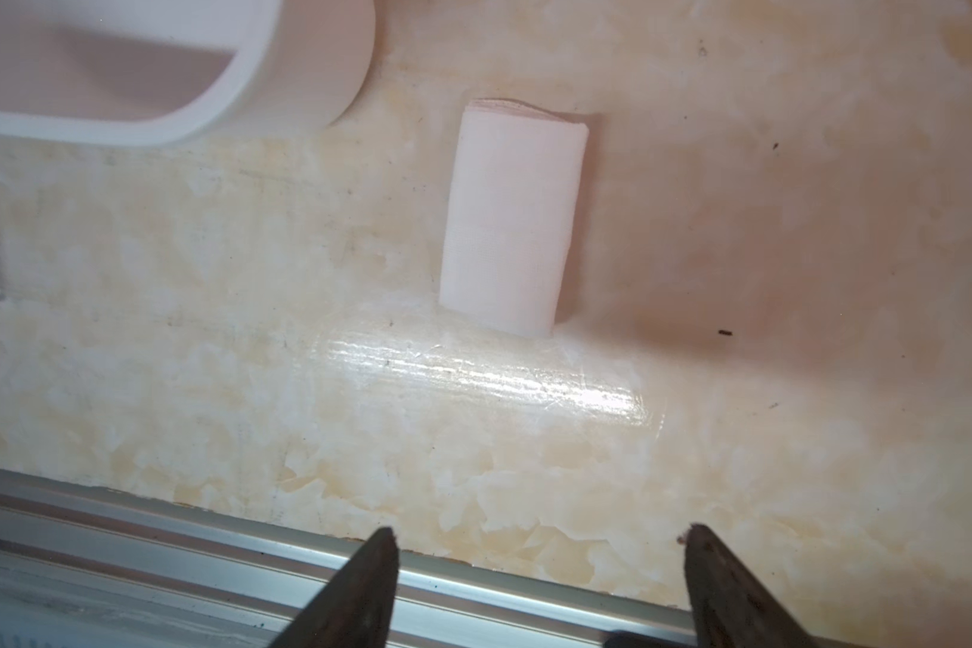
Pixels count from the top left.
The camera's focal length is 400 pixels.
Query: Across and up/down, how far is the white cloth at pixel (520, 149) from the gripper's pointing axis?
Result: left by 0.8 cm / up by 7.5 cm
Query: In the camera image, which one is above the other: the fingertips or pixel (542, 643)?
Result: the fingertips
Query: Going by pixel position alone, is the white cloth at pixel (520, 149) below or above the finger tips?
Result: above
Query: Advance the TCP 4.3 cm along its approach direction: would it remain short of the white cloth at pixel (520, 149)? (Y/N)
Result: Y
